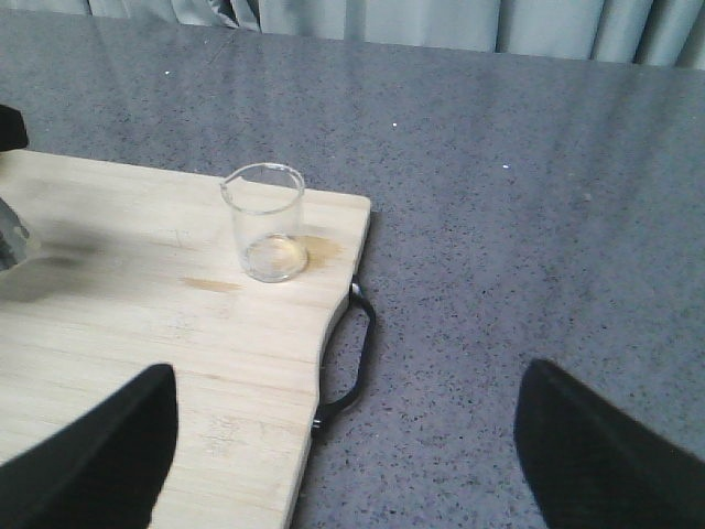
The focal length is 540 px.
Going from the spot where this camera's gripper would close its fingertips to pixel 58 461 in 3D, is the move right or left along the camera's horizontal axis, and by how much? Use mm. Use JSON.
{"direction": "left", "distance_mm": 42}

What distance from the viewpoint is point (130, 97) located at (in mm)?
556

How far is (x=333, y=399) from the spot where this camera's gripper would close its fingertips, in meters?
0.20

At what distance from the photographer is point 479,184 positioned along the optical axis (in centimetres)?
45.9

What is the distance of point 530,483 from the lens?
0.10 meters

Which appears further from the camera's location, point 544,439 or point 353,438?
point 353,438

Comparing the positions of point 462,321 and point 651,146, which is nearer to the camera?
point 462,321

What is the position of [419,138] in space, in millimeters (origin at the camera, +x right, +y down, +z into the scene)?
(59, -108, 512)

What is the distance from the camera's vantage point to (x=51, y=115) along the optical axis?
20.76 inches

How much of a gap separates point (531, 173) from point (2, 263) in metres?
0.40

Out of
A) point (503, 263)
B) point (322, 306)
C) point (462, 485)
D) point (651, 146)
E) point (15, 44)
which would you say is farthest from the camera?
point (15, 44)

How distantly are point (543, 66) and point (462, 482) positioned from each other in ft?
1.68

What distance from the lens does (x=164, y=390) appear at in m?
0.10

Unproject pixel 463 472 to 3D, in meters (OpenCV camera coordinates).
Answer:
(0.054, 0.112, 0.277)

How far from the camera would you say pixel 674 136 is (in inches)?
20.47

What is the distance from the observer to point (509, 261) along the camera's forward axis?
0.39 metres

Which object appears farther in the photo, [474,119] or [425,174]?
[474,119]

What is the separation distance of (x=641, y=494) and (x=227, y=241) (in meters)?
0.33

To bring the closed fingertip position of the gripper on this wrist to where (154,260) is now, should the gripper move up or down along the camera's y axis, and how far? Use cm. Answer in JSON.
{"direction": "up", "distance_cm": 2.6}

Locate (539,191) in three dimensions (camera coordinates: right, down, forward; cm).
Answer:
(15.3, -5.1, 45.3)

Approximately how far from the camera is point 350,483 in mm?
271

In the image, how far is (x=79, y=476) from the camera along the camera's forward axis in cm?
7.2

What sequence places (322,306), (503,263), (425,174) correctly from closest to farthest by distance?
(322,306) → (503,263) → (425,174)

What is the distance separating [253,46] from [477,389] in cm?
51.4

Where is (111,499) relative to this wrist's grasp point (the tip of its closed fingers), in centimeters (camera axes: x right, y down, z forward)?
(-3.5, 0.3, -4.1)

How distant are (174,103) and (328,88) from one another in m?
0.16

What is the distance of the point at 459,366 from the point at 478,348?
19 millimetres
